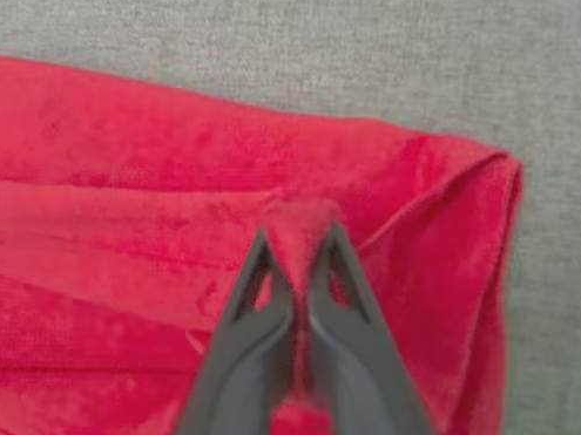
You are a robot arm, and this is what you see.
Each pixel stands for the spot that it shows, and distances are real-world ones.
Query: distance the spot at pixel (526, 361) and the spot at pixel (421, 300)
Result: Around 0.027 m.
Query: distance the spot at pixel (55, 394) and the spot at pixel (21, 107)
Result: Around 0.080 m.
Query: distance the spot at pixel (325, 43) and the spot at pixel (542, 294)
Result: Around 0.083 m.
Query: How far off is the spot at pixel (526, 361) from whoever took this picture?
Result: That's 0.131 m.
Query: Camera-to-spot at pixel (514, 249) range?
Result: It's about 0.135 m away.
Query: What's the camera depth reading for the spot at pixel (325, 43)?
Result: Somewhere near 0.151 m.
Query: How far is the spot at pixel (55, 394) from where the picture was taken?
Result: The depth is 0.152 m.
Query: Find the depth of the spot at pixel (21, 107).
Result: It's about 0.162 m away.
